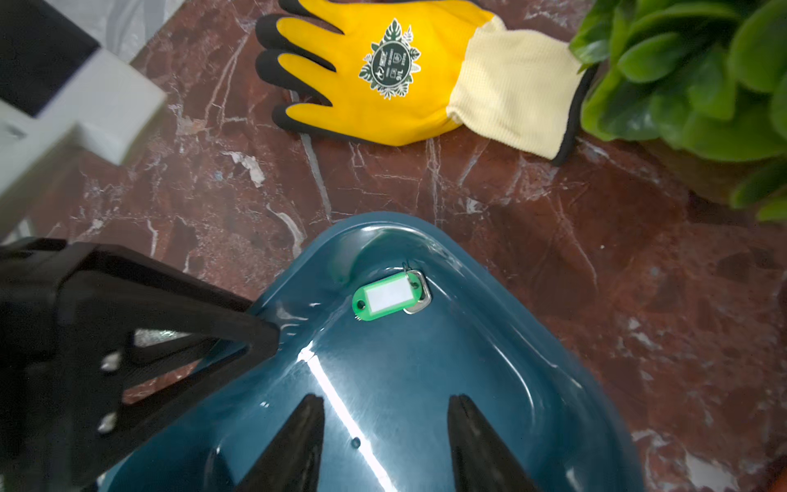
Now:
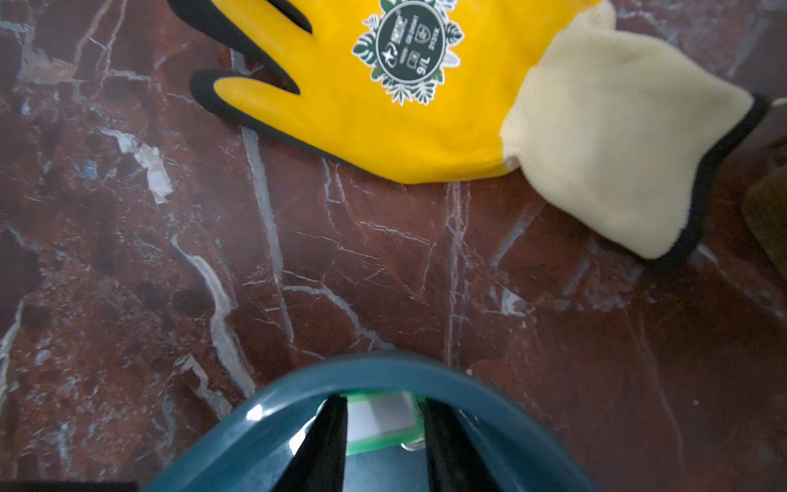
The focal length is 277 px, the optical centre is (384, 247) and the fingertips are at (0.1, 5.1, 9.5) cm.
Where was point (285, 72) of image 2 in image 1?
[323, 95]
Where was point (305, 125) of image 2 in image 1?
[337, 122]
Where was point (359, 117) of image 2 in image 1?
[366, 111]
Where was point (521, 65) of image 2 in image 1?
[456, 62]
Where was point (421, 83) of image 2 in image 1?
[399, 84]
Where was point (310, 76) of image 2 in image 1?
[337, 94]
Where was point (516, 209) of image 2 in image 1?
[470, 149]
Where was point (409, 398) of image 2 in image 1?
[406, 281]
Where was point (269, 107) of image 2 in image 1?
[317, 116]
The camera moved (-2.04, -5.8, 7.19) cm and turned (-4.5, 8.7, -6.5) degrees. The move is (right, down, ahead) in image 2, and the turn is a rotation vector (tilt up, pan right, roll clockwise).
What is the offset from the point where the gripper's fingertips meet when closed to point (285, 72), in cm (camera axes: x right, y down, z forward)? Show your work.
Match in image 1: (323, 95)
Lens distortion: small, but non-square pixels can throw off triangulation
Estimated depth: about 11.7 cm
Right of the camera: about -4.2 cm
Down from the camera: about -6.9 cm
Offset = (right, down, depth) - fingertips = (-4.2, -6.9, 11.7) - (0.1, 5.1, 9.5) = (-4.3, -12.0, 2.2) cm
If I closed now, would that point be between the fingertips? no
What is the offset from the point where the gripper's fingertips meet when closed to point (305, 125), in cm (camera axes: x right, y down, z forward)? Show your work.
Match in image 1: (337, 122)
Lens distortion: small, but non-square pixels can throw off triangulation
Estimated depth: about 11.7 cm
Right of the camera: about -3.3 cm
Down from the camera: about -4.8 cm
Offset = (right, down, depth) - fingertips = (-3.3, -4.8, 11.7) - (0.1, 5.1, 9.5) = (-3.4, -9.9, 2.2) cm
If I closed now, would that point be between the fingertips? no
